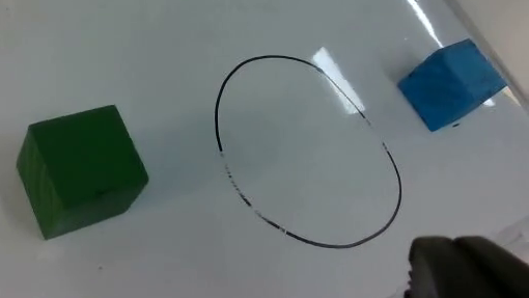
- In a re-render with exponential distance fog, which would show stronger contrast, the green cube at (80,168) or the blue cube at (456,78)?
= the green cube
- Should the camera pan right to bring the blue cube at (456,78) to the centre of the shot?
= yes
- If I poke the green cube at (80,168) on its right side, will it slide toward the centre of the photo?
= no
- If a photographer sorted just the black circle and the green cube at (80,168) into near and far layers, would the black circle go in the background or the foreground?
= the background
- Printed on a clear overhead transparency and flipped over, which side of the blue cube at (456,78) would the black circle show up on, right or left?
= right
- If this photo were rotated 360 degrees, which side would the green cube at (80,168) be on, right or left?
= left
